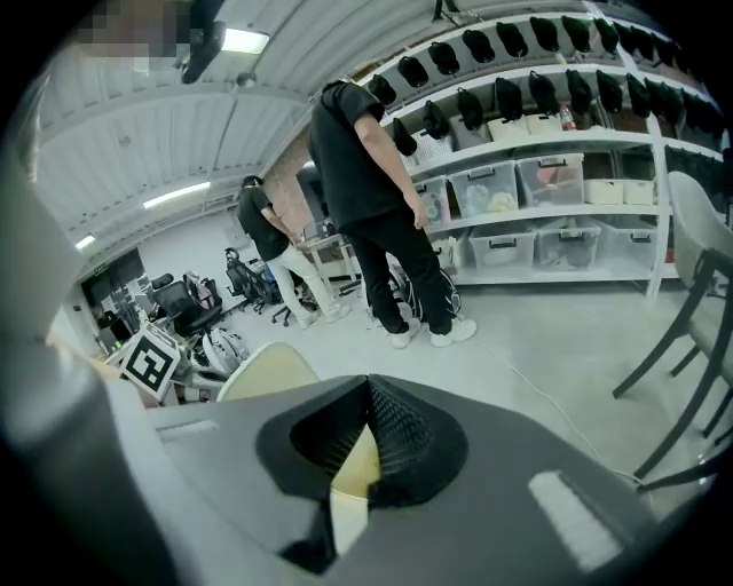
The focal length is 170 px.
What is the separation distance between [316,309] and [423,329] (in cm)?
134.8

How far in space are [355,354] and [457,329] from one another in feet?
2.173

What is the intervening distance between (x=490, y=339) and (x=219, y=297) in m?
5.074

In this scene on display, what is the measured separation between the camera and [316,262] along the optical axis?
2122 millimetres

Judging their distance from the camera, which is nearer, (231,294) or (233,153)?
(233,153)

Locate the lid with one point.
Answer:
[266,370]

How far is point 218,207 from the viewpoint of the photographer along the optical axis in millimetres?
3237

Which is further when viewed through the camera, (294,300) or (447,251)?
(294,300)

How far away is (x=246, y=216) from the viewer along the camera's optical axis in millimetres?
1222

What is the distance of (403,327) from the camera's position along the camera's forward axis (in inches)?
39.73

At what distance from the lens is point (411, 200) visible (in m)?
0.593

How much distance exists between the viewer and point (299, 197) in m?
2.561

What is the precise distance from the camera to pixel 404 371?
0.868 metres

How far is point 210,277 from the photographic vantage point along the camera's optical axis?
3.424 meters

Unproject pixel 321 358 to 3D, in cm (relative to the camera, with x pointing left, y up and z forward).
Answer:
(34.7, -49.3, 119.5)

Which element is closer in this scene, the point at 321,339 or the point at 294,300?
the point at 321,339

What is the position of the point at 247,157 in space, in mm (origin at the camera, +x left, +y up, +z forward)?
(2296, 2556, 2394)

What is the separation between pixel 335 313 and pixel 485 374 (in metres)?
1.295
